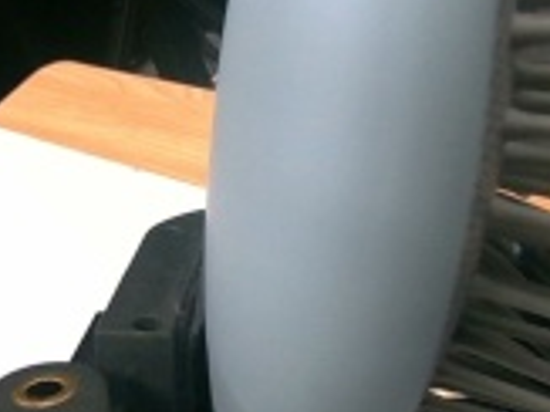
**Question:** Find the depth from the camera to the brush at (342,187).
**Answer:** 2.1 in

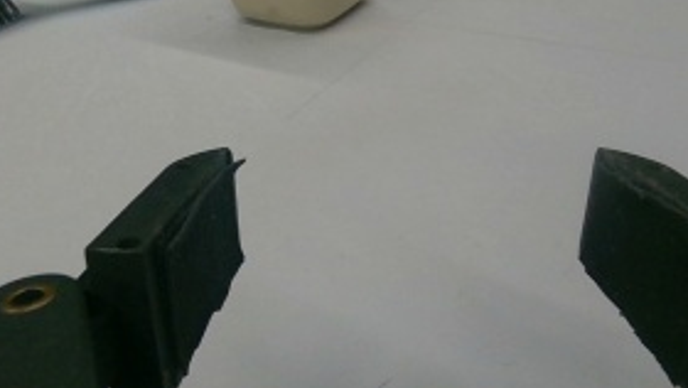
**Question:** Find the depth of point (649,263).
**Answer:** 3.2 in

